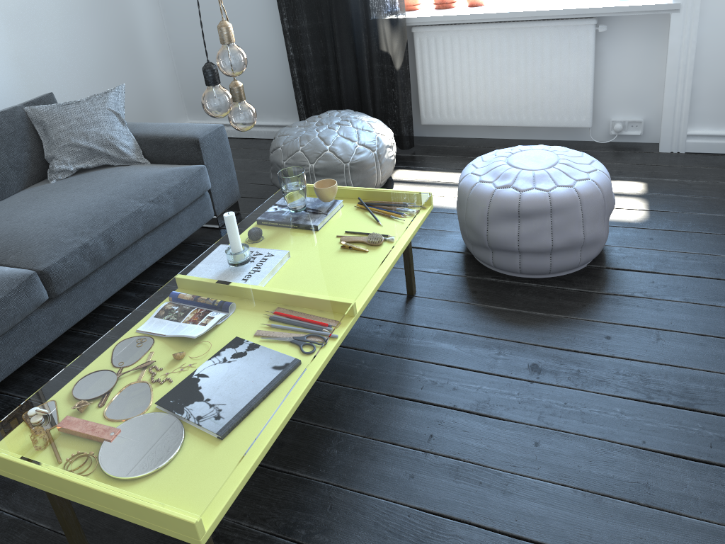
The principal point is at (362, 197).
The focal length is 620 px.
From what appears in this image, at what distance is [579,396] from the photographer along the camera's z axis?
1.80 metres

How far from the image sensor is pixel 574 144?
355 centimetres

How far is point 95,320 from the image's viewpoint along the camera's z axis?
2.47m

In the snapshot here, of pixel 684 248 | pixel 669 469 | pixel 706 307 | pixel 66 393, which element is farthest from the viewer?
pixel 66 393

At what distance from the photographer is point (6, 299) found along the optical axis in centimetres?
202

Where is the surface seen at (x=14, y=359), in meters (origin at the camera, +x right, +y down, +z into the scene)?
(-1.17, 0.54, 2.09)

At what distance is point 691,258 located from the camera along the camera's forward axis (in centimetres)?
238

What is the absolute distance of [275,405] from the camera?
1052cm

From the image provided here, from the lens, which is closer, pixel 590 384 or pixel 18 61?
pixel 590 384

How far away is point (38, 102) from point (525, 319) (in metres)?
2.45

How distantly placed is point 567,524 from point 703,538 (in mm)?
287

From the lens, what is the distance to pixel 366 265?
36.8 ft

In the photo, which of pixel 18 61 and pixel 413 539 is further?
pixel 18 61

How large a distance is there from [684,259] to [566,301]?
0.54 m

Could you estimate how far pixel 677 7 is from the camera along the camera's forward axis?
299cm

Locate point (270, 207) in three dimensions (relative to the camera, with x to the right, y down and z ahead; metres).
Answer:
(-1.91, 0.20, 12.86)

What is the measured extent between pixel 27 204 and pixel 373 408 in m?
1.76

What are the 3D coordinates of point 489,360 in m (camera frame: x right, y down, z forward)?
(0.41, 0.52, 1.99)

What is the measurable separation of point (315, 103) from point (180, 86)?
1182 mm

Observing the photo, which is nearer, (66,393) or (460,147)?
(460,147)

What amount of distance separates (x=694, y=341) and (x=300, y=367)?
30.8ft

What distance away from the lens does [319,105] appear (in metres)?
3.87

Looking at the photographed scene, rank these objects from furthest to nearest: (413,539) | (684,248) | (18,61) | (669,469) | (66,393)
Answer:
(66,393) > (18,61) > (684,248) > (669,469) > (413,539)
